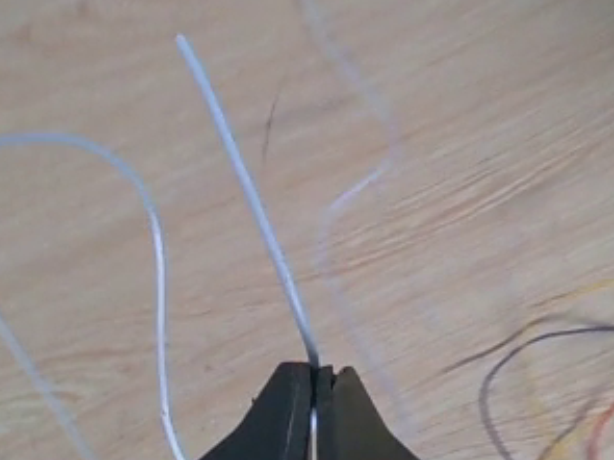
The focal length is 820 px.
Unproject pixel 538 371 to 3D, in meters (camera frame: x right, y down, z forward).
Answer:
(0.122, 0.075, 0.425)

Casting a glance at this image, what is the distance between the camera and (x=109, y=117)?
42.1cm

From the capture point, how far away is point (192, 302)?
0.42m

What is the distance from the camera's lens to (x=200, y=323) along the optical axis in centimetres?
41.6

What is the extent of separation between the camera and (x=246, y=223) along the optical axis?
42.2 centimetres

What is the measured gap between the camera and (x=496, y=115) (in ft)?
1.43

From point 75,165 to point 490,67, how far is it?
221 mm

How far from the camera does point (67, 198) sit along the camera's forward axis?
1.366 feet

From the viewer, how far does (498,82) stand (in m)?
0.44

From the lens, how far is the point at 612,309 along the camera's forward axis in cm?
43.1

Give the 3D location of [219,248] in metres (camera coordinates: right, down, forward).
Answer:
(-0.045, 0.010, 0.420)

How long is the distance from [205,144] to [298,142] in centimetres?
4.8

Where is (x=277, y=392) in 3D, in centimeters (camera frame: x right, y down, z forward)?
(-0.5, 2.5, 12.3)

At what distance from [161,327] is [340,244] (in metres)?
0.10

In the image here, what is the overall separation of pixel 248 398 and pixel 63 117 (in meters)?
0.17

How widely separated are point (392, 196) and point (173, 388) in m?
0.15

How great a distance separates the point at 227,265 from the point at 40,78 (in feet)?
0.44

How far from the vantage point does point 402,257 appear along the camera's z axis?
426mm
